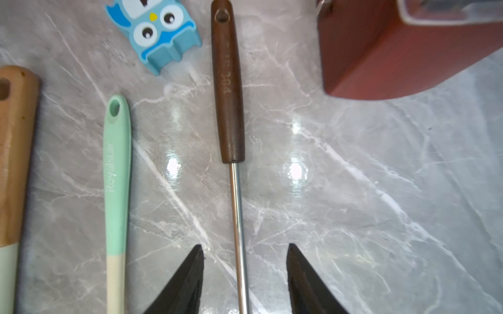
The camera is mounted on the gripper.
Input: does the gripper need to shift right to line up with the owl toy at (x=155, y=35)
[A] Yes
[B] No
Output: [B]
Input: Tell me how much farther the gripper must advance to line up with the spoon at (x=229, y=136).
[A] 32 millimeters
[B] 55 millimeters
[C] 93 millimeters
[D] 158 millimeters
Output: [B]
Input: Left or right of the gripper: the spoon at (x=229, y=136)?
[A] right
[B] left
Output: [B]
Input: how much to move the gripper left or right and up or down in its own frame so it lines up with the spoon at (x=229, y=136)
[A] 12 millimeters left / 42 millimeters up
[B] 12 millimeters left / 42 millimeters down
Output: [A]
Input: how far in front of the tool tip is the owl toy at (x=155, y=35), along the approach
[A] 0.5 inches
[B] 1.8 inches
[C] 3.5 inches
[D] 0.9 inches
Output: [C]
